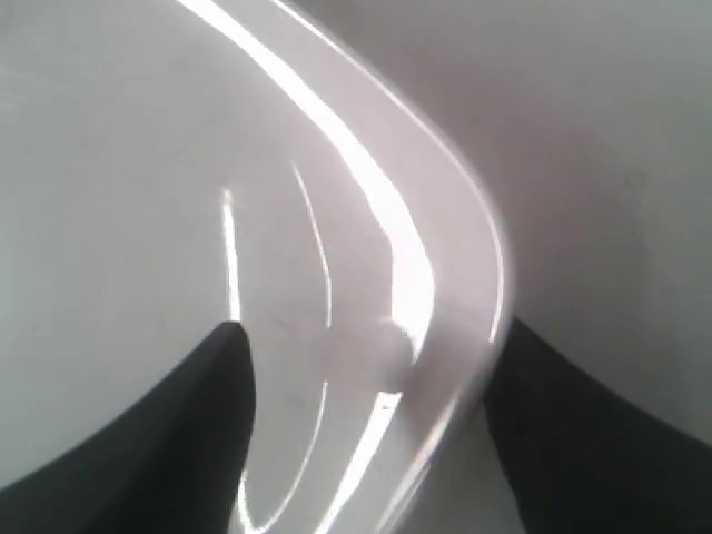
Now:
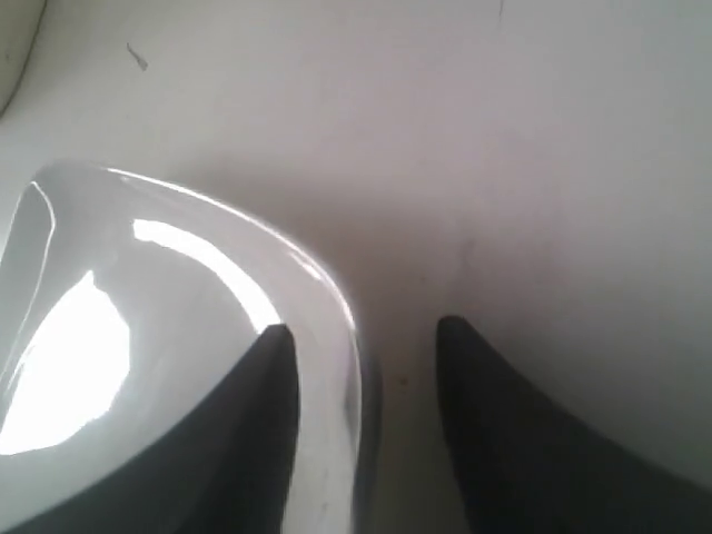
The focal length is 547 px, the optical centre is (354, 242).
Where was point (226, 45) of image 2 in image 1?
out of view
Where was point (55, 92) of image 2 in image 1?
out of view
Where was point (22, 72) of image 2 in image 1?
out of view
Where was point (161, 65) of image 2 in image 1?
out of view
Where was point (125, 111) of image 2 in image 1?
out of view
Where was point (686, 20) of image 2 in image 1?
out of view
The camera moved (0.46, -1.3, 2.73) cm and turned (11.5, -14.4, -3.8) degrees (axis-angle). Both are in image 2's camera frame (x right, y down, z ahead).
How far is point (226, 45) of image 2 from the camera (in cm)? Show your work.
Same point in image 1: out of view, so can't triangulate
Depth by eye ≈ 23.2 cm
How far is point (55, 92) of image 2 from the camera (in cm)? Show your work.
Same point in image 1: out of view, so can't triangulate
Depth by eye ≈ 32.7 cm
